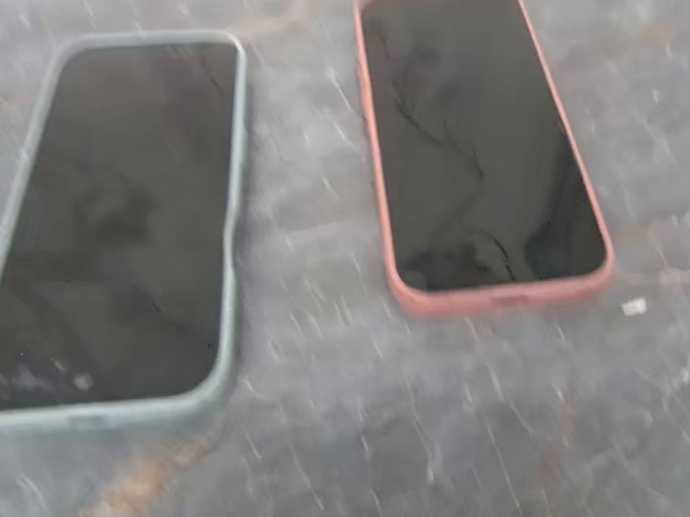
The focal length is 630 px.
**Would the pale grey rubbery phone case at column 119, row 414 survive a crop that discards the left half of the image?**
No

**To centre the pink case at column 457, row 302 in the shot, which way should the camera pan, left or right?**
Right

